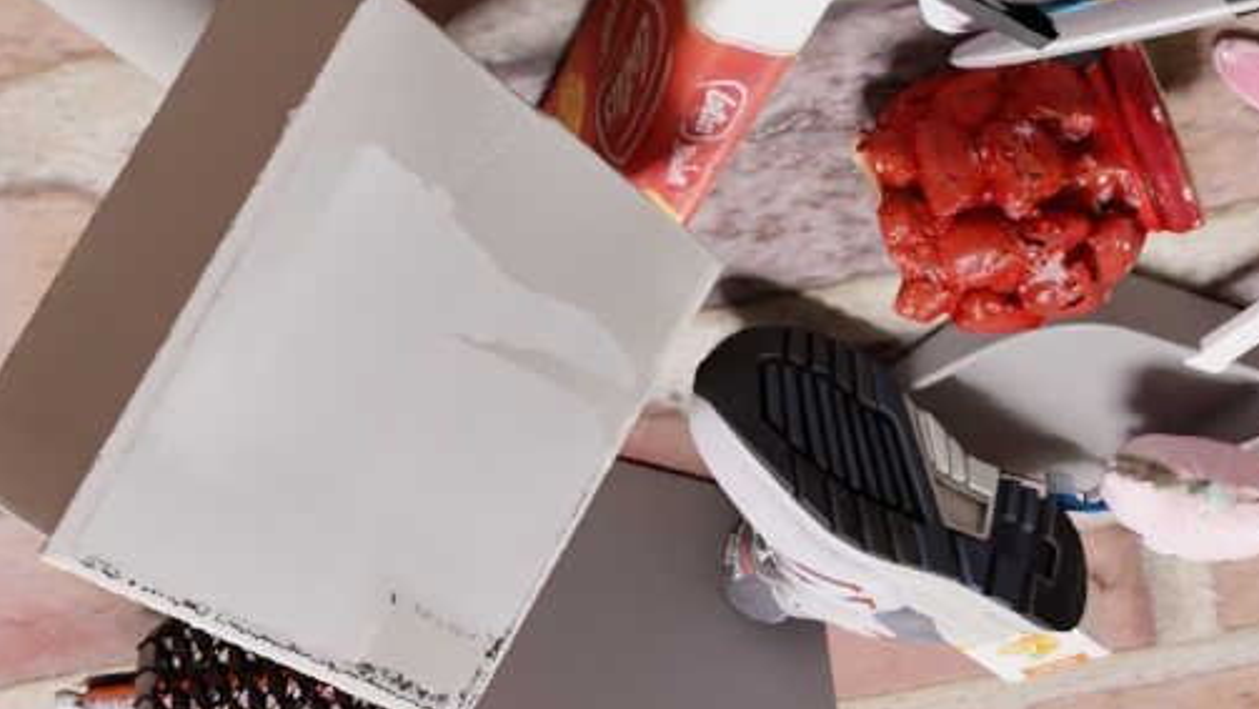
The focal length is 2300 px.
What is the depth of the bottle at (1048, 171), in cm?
79.4
